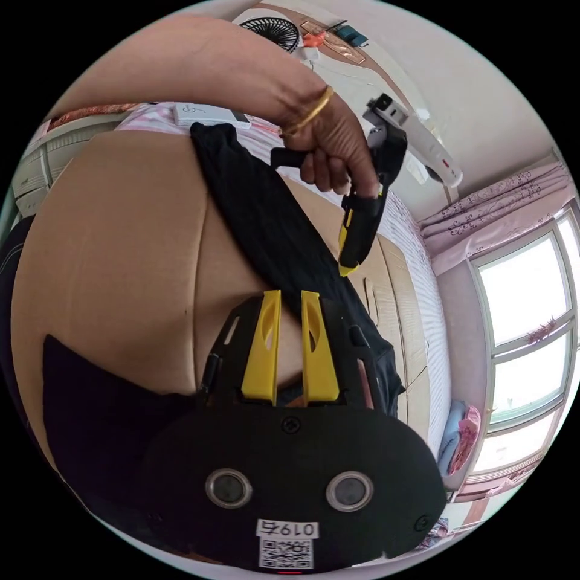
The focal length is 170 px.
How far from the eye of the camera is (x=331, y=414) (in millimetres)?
47

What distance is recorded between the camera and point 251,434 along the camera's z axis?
41 millimetres

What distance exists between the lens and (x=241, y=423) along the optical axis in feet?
0.144
